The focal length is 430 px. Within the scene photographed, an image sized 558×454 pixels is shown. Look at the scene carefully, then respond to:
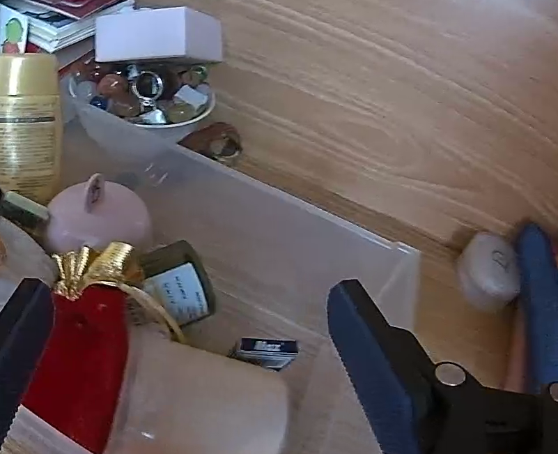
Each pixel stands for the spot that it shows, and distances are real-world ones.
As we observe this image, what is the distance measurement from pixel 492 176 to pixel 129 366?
31.1 cm

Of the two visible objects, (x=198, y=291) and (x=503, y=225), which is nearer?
(x=198, y=291)

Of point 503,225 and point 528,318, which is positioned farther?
point 503,225

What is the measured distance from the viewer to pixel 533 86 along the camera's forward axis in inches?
10.81

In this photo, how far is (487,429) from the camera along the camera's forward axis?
6.7cm

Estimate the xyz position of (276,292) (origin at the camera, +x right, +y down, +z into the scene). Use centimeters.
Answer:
(-0.1, 4.0, 26.1)

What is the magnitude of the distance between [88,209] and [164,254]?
4.8 cm

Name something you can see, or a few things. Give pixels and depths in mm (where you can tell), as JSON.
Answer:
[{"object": "gold bottle", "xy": [23, 131], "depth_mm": 200}, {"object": "pink round jar", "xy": [100, 213], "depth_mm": 206}, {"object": "clear plastic bin", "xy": [362, 271]}, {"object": "blue Max box", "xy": [265, 346], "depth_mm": 186}]

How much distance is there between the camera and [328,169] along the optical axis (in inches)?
14.21

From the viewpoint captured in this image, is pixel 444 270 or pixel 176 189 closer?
pixel 176 189

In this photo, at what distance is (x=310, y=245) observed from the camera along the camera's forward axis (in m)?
0.234

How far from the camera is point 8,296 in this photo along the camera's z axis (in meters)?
0.145

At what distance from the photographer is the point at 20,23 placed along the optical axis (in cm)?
21.8

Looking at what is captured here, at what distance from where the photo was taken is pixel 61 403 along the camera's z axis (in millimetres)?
118

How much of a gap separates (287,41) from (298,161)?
0.335ft

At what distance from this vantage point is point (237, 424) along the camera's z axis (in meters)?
0.145

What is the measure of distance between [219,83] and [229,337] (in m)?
0.207

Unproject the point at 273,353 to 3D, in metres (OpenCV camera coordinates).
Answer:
(-0.001, 0.056, 0.186)
